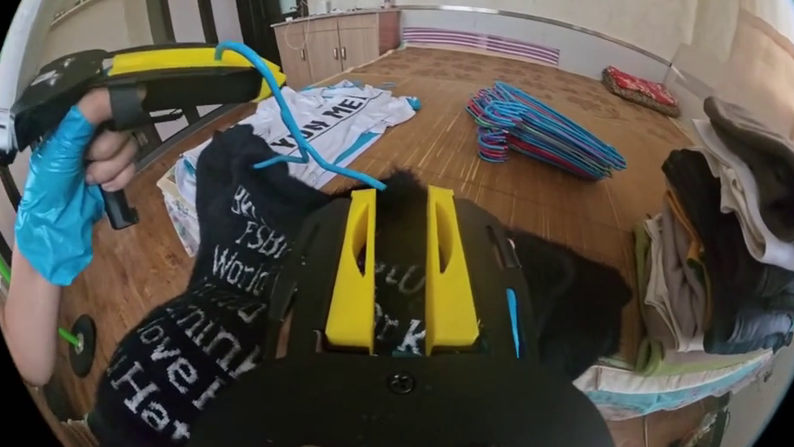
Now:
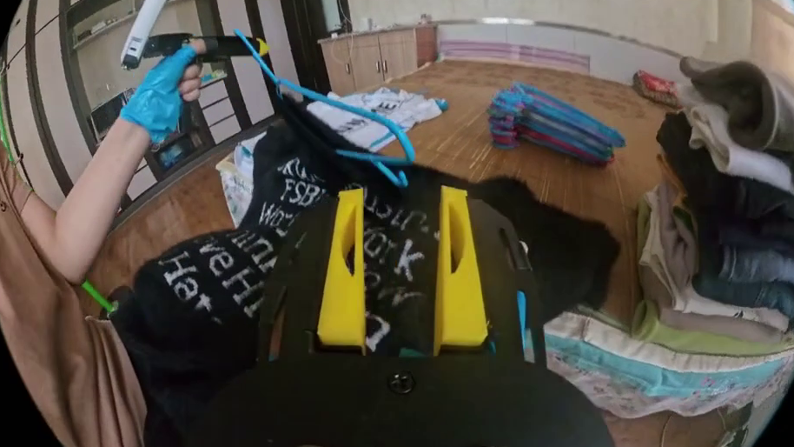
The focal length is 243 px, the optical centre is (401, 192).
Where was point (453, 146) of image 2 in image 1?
[436, 160]
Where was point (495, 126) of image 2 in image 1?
[483, 138]
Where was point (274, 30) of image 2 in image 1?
[224, 13]
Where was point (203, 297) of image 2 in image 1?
[178, 425]
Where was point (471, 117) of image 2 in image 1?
[449, 120]
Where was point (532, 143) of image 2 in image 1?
[521, 154]
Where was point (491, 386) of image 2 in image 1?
on the gripper
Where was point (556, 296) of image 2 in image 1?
[581, 358]
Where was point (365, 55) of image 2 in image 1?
[322, 40]
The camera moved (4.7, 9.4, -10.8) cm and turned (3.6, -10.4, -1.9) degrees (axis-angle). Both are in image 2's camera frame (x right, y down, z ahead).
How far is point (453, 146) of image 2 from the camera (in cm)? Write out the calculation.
Match in image 1: (436, 160)
Lens distortion: small
Without the rotation = (436, 160) rotated by (-3.6, 10.4, 1.9) degrees = (483, 176)
Shift in x = 483 - 453 = 30 px
Pixels from centre = 483 - 401 = 82 px
Depth = (focal length * move right - pixels from centre * move ahead) / shift = (243 * 4.7 - 82 * (-10.8)) / 30 = (1142.1 - (-885.6)) / 30 = 2027.7 / 30 = 67.6 cm
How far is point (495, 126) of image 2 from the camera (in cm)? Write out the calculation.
Match in image 1: (483, 138)
Lens distortion: small
Without the rotation = (483, 138) rotated by (-3.6, 10.4, 1.9) degrees = (536, 154)
Shift in x = 536 - 495 = 41 px
Pixels from centre = 536 - 401 = 135 px
Depth = (focal length * move right - pixels from centre * move ahead) / shift = (243 * 4.7 - 135 * (-10.8)) / 41 = (1142.1 - (-1458)) / 41 = 2600.1 / 41 = 63.4 cm
